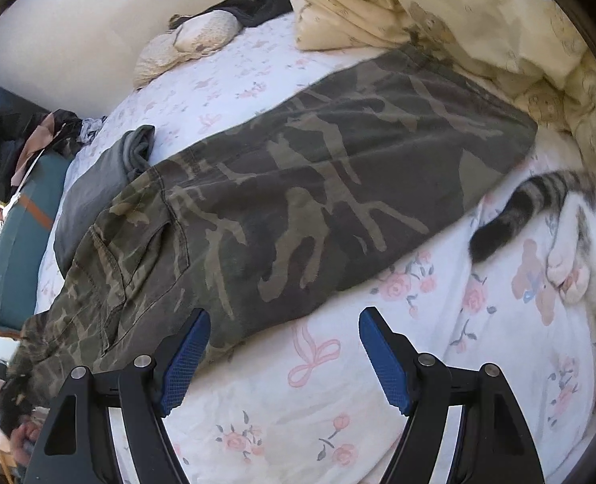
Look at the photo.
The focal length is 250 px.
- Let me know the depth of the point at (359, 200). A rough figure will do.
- From where the picture was taken, the point at (359, 200) is about 21 centimetres away.
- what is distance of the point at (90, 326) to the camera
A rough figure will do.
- Judging by eye, the point at (90, 326) is 26 centimetres from the camera.
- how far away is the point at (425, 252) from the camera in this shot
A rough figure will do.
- The depth of the point at (425, 252) is 17 centimetres.
